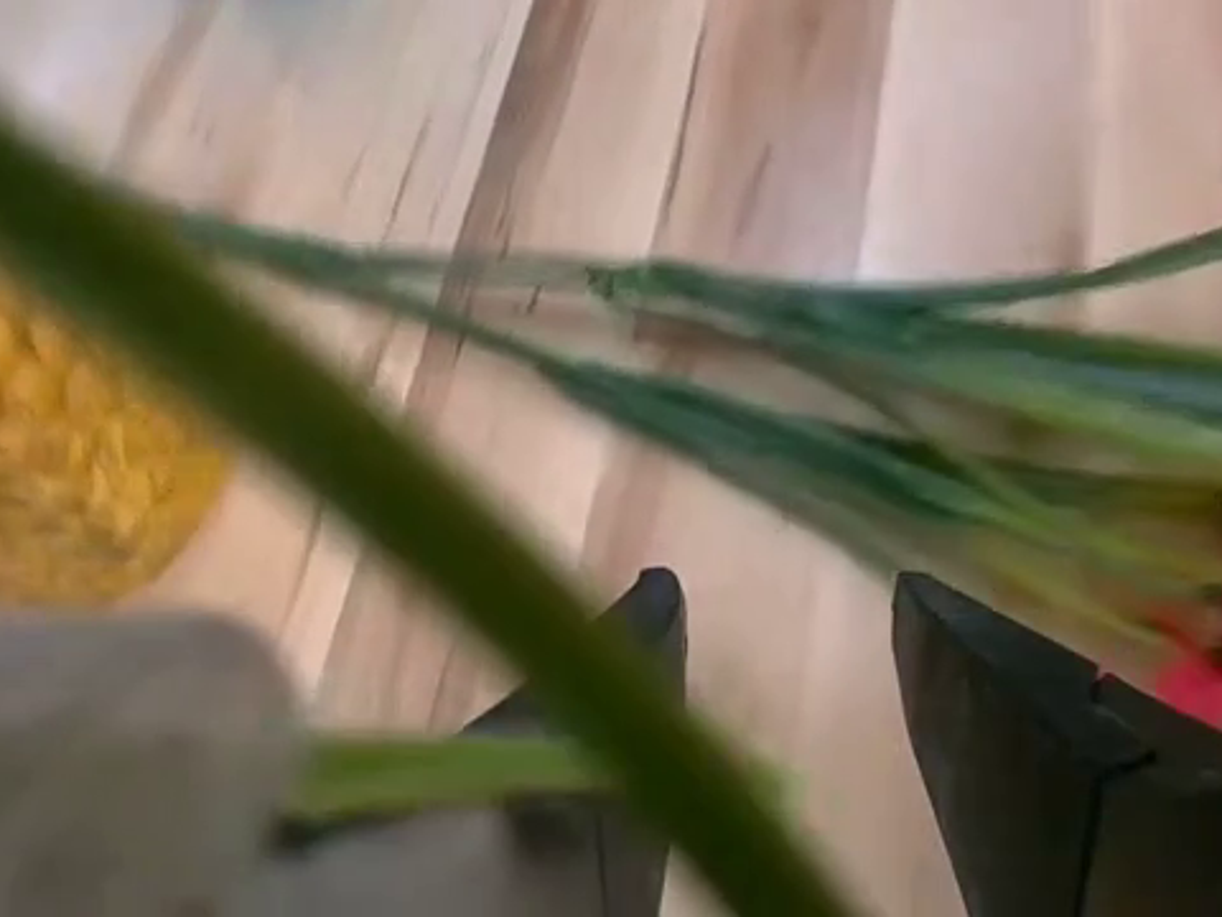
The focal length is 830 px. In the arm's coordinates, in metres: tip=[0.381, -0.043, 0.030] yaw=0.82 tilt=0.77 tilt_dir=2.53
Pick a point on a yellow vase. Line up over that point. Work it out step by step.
Yellow vase: at (59, 472)
Spot straight below the gripper: (811, 650)
Error right in the image ≈ -0.124 m
Error up in the image ≈ 0.025 m
Image right, in the arm's axes = (cos(yaw), sin(yaw)) = (cos(0.82), sin(0.82)) = (0.682, 0.731)
Image up, in the arm's axes = (-sin(yaw), cos(yaw)) = (-0.731, 0.682)
Move = error right * image right + error up * image up = -0.124 * (0.682, 0.731) + 0.025 * (-0.731, 0.682) = (-0.103, -0.074) m
Goal = tip + move = (0.381, -0.043) + (-0.103, -0.074) = (0.278, -0.117) m
Distance to move = sqrt((-0.103)^2 + (-0.074)^2) = 0.127 m
Lined up before the move (within 0.02 m)? 0.127 >= 0.02, so no
